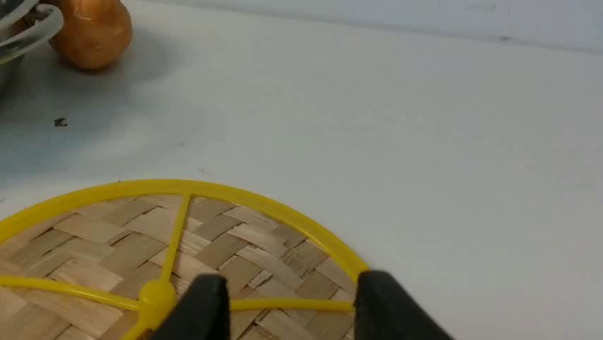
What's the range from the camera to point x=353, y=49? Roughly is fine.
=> 560 millimetres
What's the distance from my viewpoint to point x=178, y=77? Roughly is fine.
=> 491 millimetres
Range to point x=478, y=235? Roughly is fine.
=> 374 millimetres
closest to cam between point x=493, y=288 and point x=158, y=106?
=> Point x=493, y=288
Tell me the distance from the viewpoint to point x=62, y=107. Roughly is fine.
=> 440 millimetres
